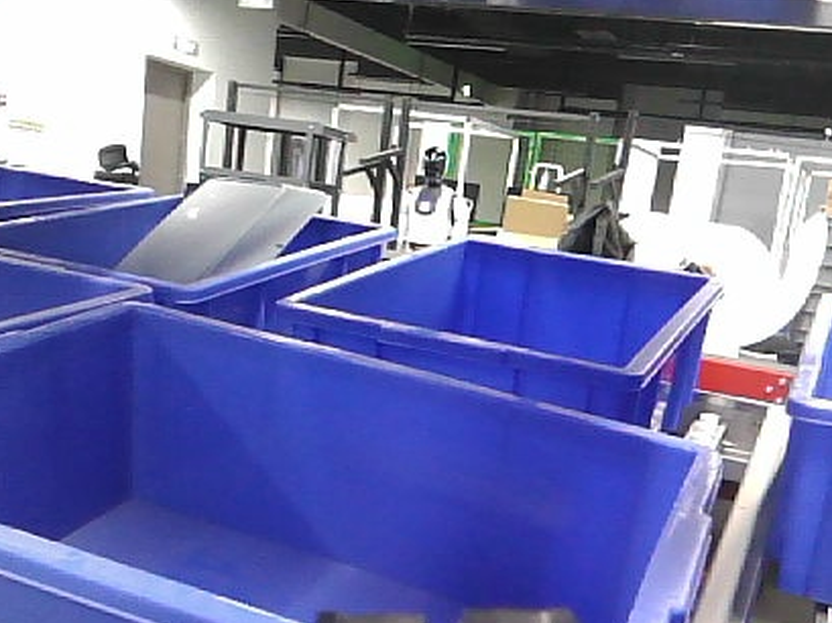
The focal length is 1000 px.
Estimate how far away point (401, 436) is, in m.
0.716
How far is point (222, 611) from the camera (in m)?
0.400
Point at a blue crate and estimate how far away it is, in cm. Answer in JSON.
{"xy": [578, 332], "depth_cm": 120.3}
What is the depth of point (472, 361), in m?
0.821
